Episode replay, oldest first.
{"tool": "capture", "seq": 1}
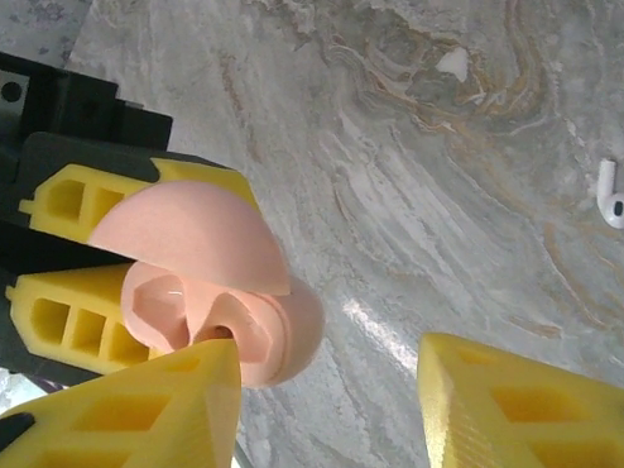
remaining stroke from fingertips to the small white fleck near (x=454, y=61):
22 centimeters
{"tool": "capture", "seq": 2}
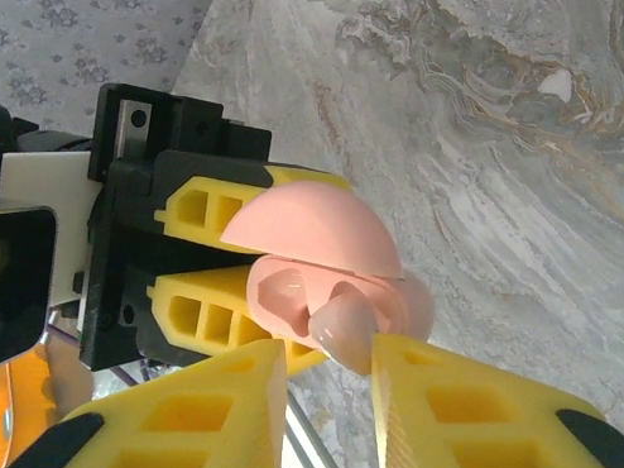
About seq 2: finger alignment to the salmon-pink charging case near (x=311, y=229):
left: 0 centimeters / up: 2 centimeters
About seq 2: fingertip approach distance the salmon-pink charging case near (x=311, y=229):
2 centimeters
